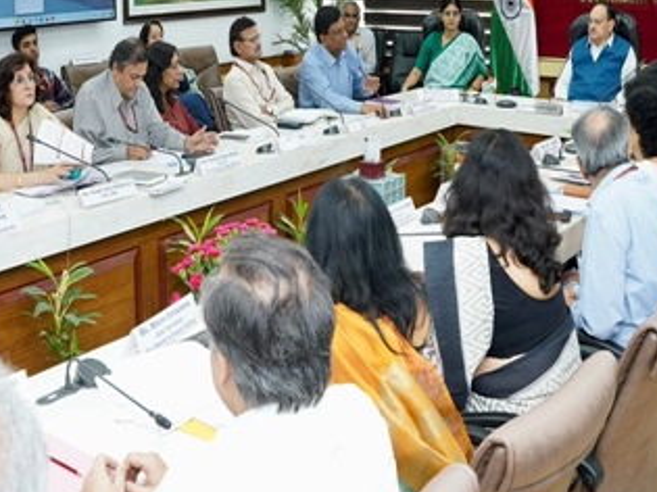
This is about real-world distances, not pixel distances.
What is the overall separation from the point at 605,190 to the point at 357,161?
1849 mm

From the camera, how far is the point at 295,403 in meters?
1.41

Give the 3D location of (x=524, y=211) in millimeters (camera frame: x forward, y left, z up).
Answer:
(2296, -436, 79)

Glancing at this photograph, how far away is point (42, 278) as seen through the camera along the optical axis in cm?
303

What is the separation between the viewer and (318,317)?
1.46 meters

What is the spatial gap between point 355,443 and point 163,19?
6101 mm

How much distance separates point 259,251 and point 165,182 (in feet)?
6.43

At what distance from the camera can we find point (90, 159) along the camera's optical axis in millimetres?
3471

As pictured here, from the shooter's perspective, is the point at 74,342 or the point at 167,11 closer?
the point at 74,342

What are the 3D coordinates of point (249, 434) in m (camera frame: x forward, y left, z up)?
(1.35, 0.11, -0.25)

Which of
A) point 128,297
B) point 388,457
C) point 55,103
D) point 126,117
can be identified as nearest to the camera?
point 388,457

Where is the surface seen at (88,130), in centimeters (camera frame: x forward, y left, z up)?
(406, 99, 48)

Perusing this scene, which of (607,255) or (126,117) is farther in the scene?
(126,117)

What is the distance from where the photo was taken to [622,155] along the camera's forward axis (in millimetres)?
3070

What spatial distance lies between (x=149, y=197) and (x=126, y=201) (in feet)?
0.32

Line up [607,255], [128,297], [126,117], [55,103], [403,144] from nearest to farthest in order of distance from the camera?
1. [607,255]
2. [128,297]
3. [126,117]
4. [403,144]
5. [55,103]

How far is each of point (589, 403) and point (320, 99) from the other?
4.00 meters

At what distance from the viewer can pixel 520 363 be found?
7.46ft

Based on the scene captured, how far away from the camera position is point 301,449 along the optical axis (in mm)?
1346

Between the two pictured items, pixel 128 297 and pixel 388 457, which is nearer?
pixel 388 457

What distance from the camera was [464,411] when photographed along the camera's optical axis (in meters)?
2.28

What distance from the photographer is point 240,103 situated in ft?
16.7

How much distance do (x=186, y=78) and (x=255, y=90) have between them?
3.88 feet
